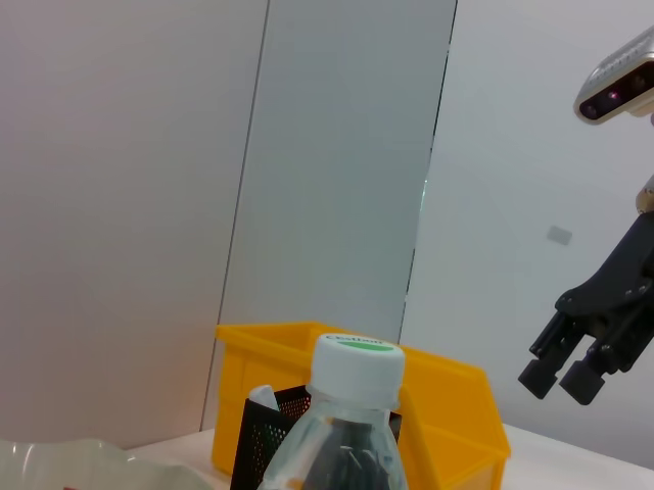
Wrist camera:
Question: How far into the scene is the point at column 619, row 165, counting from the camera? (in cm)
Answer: 85.5

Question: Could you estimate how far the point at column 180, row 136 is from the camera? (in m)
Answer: 0.538

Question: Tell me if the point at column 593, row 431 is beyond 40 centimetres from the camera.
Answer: yep

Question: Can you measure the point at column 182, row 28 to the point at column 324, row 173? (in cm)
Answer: 25.5

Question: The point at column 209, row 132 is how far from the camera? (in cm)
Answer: 56.7

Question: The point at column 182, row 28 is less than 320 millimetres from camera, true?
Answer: nope

